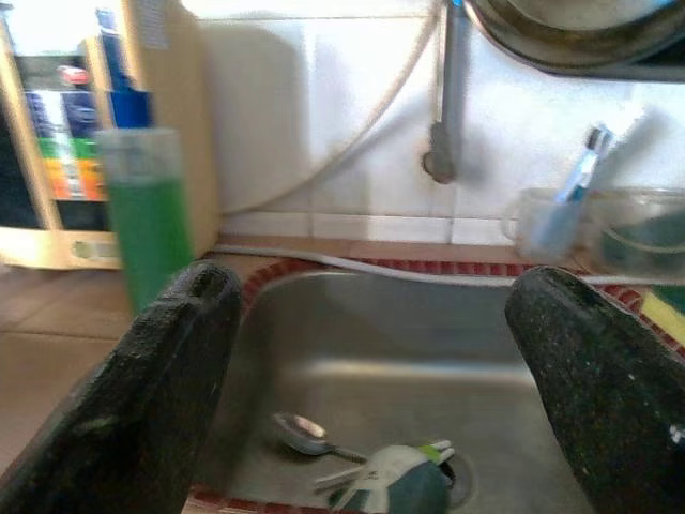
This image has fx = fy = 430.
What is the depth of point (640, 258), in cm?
43.5
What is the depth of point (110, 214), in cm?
32.0
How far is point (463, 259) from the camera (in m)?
0.52
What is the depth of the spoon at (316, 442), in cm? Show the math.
Actual span ≈ 2.7 cm
Endpoints: (310, 454), (324, 429)
Span in the image = √((324 - 310)² + (454 - 429)²) = 29 px
Depth = focal length · actual span / span in the image = 430 · 2.7 / 29 = 40.0 cm
